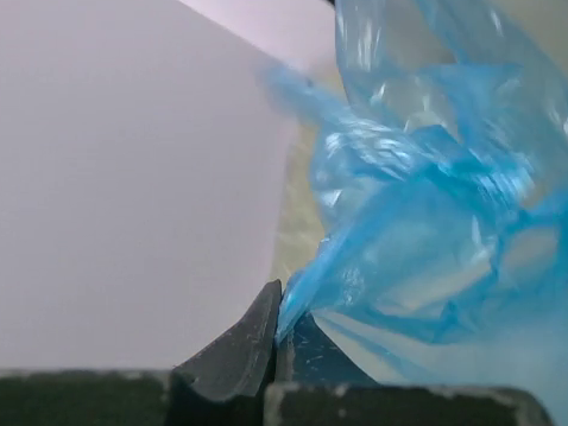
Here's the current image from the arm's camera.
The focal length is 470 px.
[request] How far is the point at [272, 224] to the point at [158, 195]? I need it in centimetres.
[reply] The vector from the point at [272, 224] to the point at [158, 195] has a length of 21.3 cm.
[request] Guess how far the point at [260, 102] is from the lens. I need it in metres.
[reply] The point at [260, 102] lies at roughly 0.901 m from the camera.
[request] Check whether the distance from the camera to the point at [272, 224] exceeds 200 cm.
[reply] No.
